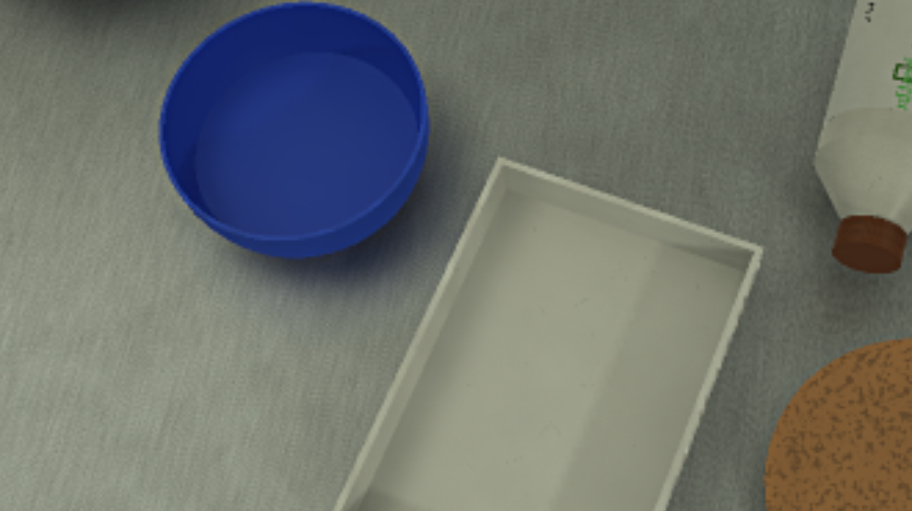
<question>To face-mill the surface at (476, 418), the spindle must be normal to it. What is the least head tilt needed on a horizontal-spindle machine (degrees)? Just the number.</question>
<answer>90</answer>
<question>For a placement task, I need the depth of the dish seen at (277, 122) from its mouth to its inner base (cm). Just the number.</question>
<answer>3.2</answer>
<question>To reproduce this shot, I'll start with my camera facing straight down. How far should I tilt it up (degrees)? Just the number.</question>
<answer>24</answer>
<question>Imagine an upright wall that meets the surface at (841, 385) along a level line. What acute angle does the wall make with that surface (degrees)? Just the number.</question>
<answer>60</answer>
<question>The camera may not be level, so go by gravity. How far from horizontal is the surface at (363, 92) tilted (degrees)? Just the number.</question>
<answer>0</answer>
